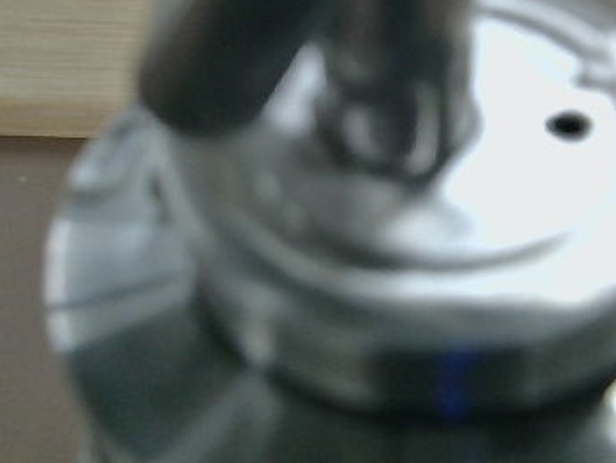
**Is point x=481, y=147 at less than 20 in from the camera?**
yes

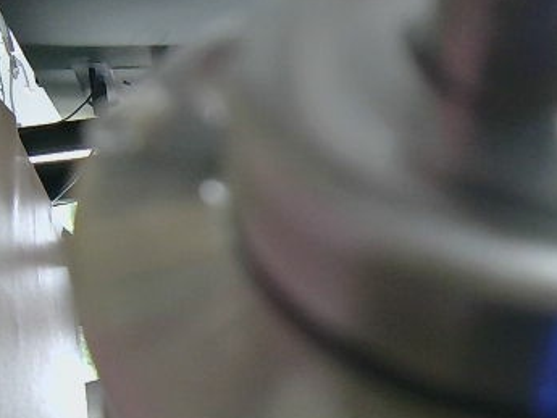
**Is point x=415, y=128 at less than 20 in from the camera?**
yes

